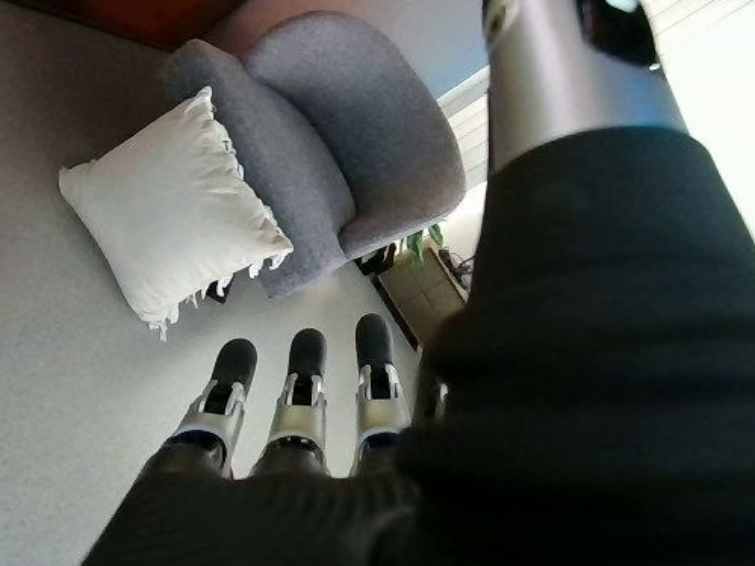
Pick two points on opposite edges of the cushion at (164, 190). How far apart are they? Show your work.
Actual span ≈ 34.8 cm
Opposite edges: (134, 137), (216, 280)
Span in the image = √((216 - 134)² + (280 - 137)²) = 165 px
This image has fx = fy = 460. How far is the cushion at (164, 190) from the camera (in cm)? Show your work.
Distance = focal length × actual span / span in the image = 460 × 34.8 / 165 = 97.0 cm
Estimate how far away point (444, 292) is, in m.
2.45
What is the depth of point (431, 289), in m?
2.47
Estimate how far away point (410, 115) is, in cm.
153.4
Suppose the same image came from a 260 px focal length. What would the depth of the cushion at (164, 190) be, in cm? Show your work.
Distance = focal length × actual span / span in the image = 260 × 34.8 / 165 = 54.8 cm
